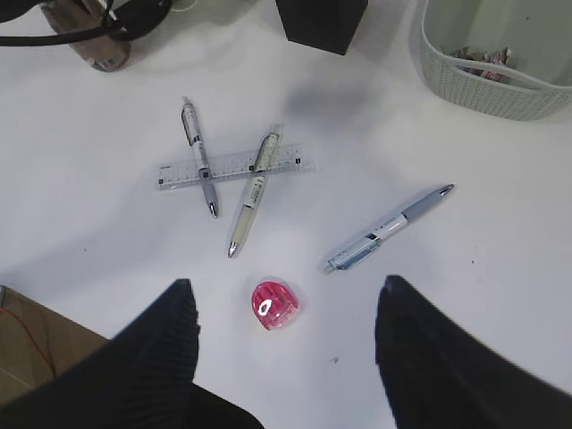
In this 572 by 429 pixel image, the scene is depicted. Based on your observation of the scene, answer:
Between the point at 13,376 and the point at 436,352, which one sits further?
the point at 13,376

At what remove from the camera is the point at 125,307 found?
45.2 centimetres

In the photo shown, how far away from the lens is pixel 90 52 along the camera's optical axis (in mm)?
497

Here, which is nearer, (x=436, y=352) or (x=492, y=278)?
(x=436, y=352)

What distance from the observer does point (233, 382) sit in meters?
0.410

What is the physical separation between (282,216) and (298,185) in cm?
3.7

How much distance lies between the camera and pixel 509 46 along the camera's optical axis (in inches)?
17.61

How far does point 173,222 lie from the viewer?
1.534ft

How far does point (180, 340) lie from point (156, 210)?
1.285 ft

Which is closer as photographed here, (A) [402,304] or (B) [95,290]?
(A) [402,304]

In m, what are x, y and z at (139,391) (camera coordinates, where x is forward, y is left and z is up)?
(0.078, 0.026, -0.034)

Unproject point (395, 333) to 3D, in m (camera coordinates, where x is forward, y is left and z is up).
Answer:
(0.102, -0.025, -0.032)

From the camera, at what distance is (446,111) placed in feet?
1.454

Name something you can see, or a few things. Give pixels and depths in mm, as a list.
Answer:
- pink sharpener (273, 307): 404 mm

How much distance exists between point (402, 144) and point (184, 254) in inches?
9.83

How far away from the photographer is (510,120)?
0.428 m

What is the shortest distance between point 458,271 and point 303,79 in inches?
10.07

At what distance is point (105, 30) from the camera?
0.466 m
